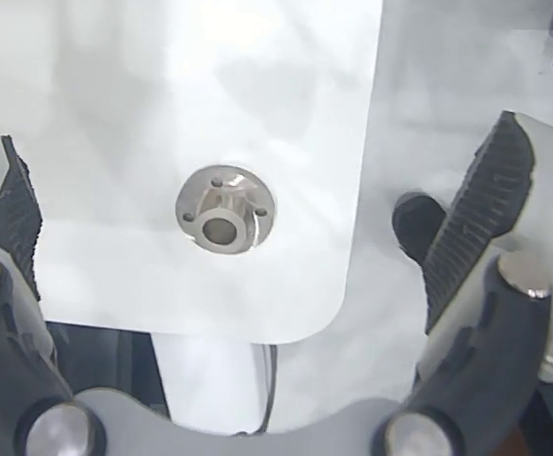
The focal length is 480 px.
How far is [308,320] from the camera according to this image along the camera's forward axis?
0.32 meters

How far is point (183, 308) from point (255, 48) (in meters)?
0.18

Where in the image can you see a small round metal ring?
(225, 211)

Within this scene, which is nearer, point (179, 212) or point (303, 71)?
point (303, 71)

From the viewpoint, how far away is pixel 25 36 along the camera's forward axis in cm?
22.0

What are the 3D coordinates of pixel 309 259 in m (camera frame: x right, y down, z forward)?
(0.016, 0.019, 0.292)

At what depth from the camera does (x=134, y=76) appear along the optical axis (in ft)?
0.75

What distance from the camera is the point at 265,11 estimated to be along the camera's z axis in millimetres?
207

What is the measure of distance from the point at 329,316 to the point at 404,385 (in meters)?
1.03

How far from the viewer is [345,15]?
0.674 ft

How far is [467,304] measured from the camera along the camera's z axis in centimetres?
8.0

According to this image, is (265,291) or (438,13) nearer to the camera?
(265,291)

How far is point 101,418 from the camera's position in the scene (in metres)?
0.07

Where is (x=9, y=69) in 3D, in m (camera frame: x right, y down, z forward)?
(-0.143, -0.081, 0.231)

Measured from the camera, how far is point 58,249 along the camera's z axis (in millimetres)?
303

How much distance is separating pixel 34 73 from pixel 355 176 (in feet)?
0.59

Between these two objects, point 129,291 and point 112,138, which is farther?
point 129,291

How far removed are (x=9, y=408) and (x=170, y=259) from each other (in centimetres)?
23.2
